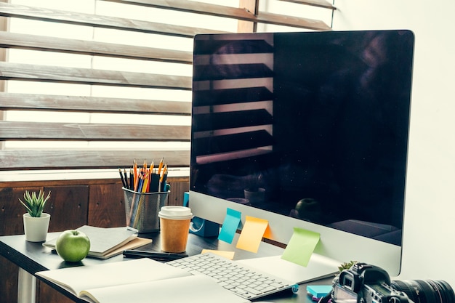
Pick the farther one: the green sticky note at <301, 246> or the metal mesh pencil holder.
The metal mesh pencil holder.

Tell me how far into the scene the disposable coffee cup sits, measured from the camera.
1.76 meters.

Which has the larger depth value, the pen at <153, 255> or pixel <443, 199>?
Pixel <443, 199>.

i need the depth for the white keyboard
1.58 meters.

Say the depth of the computer monitor.
1.64 meters.

What's the camera's distance to pixel <277, 60>?
1.71 meters.

